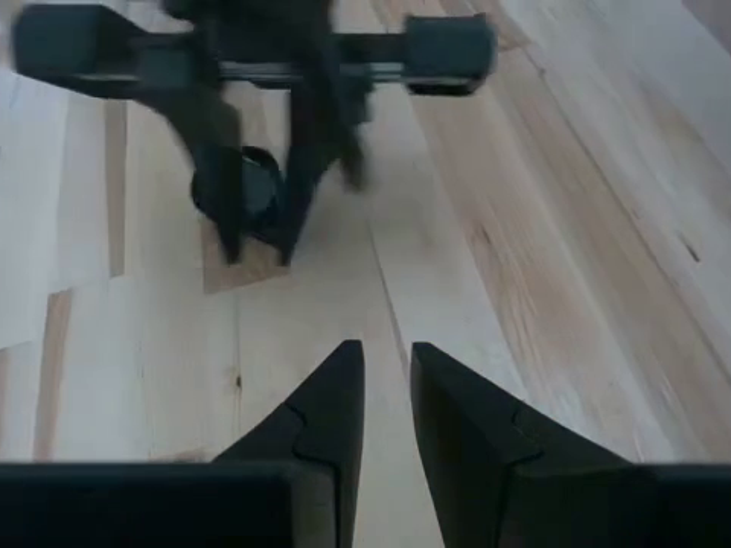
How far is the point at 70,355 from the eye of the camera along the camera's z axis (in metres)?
0.24

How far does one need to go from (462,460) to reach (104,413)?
0.21 m

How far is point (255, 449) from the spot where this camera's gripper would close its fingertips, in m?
0.05

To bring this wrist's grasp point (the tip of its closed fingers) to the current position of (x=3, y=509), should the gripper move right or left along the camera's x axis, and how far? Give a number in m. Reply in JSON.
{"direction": "left", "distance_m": 0.032}

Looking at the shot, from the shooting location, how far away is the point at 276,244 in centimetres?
24.7

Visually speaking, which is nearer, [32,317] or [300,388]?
[300,388]

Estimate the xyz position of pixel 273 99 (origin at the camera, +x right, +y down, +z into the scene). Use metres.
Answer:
(-0.059, -0.110, 0.311)

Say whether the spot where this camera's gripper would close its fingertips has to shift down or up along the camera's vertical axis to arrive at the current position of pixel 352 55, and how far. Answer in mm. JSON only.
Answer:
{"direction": "up", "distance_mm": 103}

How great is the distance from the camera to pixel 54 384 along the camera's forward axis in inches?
9.36

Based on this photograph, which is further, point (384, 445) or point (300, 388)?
point (384, 445)

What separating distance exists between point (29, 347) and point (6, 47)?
285 millimetres

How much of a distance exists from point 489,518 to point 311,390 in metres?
0.03

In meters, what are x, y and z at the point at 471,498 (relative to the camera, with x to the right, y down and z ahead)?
(0.015, 0.032, 0.071)

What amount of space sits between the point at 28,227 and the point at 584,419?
0.32 m

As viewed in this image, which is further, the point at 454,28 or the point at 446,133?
the point at 446,133

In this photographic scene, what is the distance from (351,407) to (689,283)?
0.20 metres

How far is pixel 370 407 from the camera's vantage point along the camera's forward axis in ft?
0.70

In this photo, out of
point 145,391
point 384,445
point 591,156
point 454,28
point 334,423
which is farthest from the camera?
point 591,156

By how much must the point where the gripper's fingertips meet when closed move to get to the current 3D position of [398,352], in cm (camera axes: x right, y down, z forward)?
(0.9, 1.6, 11.3)

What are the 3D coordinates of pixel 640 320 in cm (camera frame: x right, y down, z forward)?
(11.7, 2.0, 21.5)

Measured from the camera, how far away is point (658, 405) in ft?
0.65

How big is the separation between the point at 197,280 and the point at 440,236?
0.13 meters

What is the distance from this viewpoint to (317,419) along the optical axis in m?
0.07

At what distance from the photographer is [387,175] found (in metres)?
0.27

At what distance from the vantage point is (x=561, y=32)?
30.3cm

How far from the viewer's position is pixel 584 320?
21.8 cm

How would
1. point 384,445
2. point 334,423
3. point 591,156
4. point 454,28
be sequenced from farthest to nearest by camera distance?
1. point 591,156
2. point 384,445
3. point 454,28
4. point 334,423
